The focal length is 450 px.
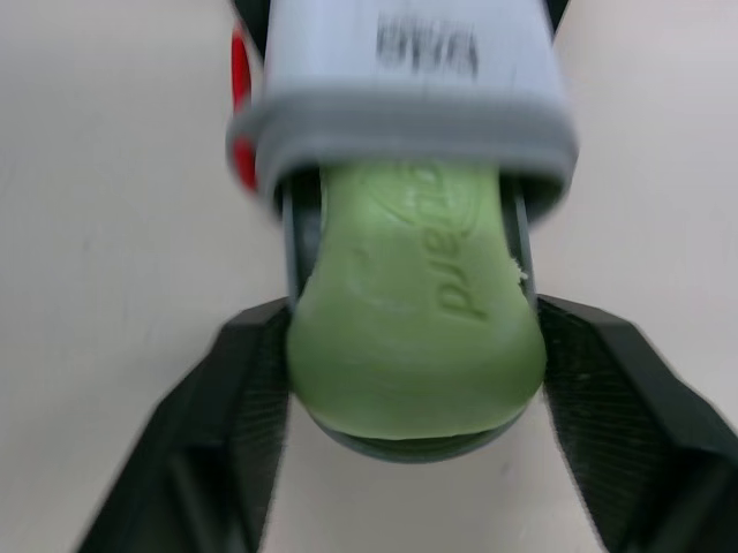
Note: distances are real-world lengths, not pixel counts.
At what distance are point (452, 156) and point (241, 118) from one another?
0.04 m

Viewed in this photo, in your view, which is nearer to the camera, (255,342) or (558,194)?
(255,342)

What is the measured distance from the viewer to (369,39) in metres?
0.08

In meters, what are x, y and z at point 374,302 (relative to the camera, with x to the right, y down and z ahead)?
(0.001, 0.004, 0.077)

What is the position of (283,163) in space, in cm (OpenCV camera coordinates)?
(-1.6, -2.1, 8.4)

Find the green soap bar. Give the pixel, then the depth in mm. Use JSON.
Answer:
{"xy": [409, 311], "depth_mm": 77}

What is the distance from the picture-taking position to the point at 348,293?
7.8 cm

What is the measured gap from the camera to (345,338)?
7.7 cm

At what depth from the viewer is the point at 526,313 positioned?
81 millimetres

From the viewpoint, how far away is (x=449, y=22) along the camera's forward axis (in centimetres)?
8.3

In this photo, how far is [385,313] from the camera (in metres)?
0.08

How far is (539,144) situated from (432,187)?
2.2 centimetres

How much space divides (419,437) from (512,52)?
0.236 feet

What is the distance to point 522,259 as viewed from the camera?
0.09 meters

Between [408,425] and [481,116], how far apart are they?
2.17 inches

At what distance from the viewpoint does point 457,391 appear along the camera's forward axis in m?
0.08
